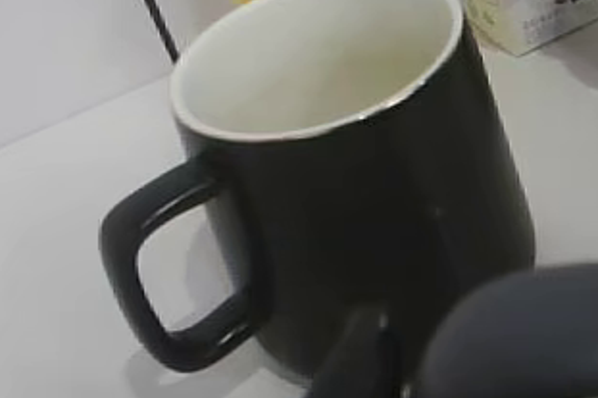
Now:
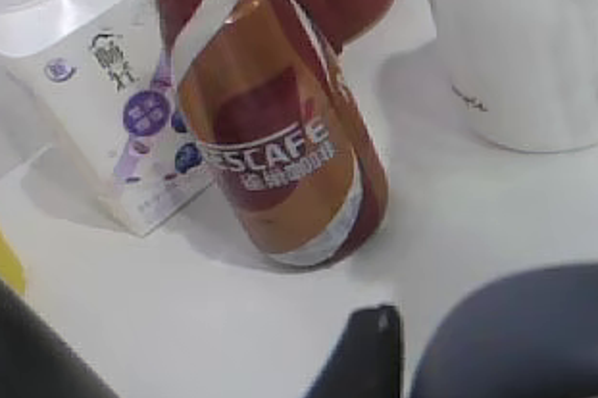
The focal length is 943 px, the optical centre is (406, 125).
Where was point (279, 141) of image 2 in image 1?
out of view
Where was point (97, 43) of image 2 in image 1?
out of view
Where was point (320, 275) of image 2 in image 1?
out of view
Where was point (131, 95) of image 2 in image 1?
out of view
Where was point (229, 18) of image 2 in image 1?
out of view
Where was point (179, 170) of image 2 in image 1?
out of view
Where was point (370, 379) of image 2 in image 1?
on the gripper
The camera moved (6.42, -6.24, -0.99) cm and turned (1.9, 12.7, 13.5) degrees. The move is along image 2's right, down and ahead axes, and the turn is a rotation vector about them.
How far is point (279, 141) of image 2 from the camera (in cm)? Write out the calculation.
In image 1: out of view, so can't triangulate
Depth by eye ≈ 31.4 cm
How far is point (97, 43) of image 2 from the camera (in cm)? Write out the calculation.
In image 1: out of view, so can't triangulate
Depth by eye ≈ 35.9 cm
